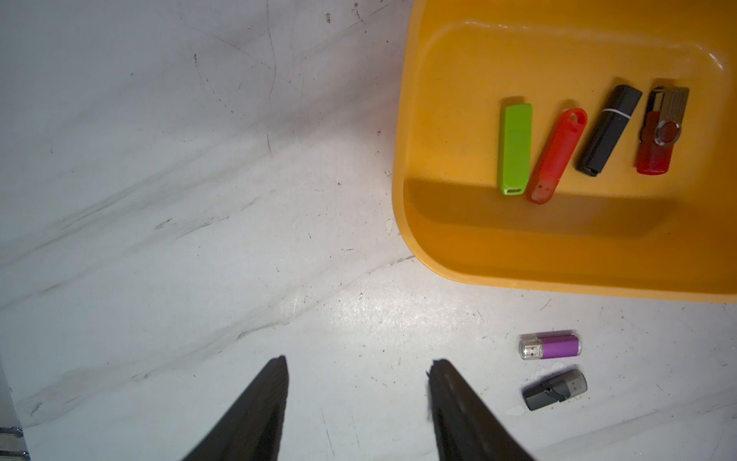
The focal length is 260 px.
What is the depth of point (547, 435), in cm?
25.0
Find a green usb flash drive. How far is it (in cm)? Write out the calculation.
Pixel: (515, 133)
Edges: (500, 148), (530, 150)
Span in pixels = sqrt((530 - 500)**2 + (150 - 148)**2) = 30 px
Real span ~ 2.2 cm
Depth = focal length * real span / span in pixels = 260 * 2.2 / 30 = 19.1 cm
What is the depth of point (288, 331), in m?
0.228
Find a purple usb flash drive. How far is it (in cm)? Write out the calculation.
Pixel: (554, 346)
Edges: (519, 350), (582, 344)
Span in pixels = sqrt((582 - 519)**2 + (350 - 344)**2) = 63 px
Real span ~ 5.2 cm
Depth = focal length * real span / span in pixels = 260 * 5.2 / 63 = 21.5 cm
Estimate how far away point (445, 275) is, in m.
0.145
